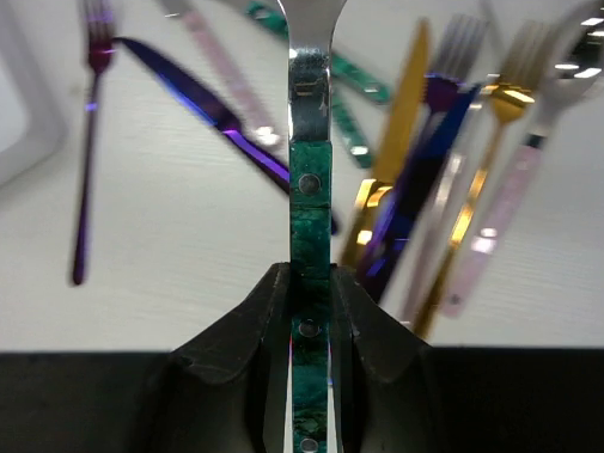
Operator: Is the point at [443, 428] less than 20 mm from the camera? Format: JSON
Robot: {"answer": false}
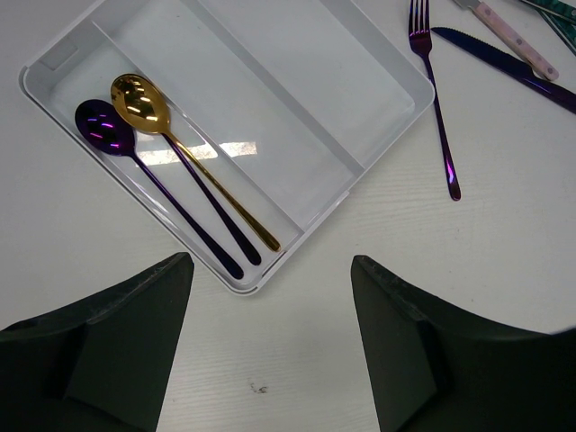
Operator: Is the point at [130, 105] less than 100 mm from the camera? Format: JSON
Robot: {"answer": false}
